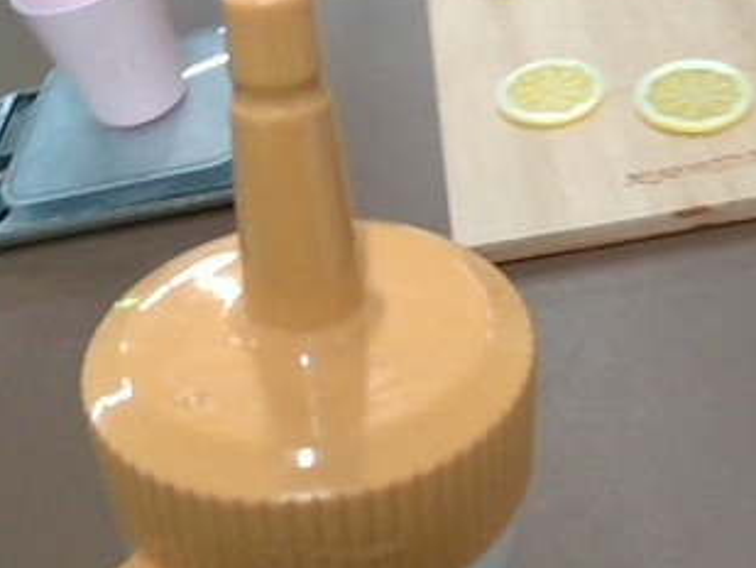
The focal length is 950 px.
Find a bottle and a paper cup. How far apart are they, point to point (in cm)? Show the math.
Bottle: pixel (307, 395), depth: about 9.6 cm
Paper cup: pixel (111, 40), depth: about 48.6 cm
Gap in the image plane: about 19.9 cm
Depth gap = 48.6 - 9.6 = 39.0 cm
Distance = sqrt(gap in the image plane^2 + depth gap^2) = sqrt(19.9^2 + 39.0^2) = 43.8 cm
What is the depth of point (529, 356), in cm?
10.5
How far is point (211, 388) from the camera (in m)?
0.098
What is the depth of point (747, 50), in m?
0.507
